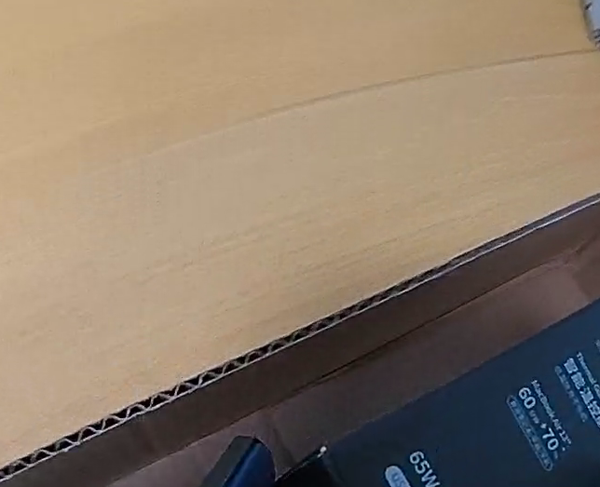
Question: In this photo, does the surface at column 185, row 372 lie less than 10 cm from the point the shot was taken from? Return a boolean.
Answer: false

Question: Report the depth value at the surface at column 115, row 422. No need to be exact. Tell me briefly.
Answer: About 13 cm from the camera.

Question: How far back from the lens is the surface at column 46, row 61? No need to be exact. Tell me briefly.
Answer: 29 cm.

Question: Work out how far the surface at column 335, row 132 is from the camera's viewpoint. No need to be exact. Tell me briefly.
Answer: Around 30 cm.

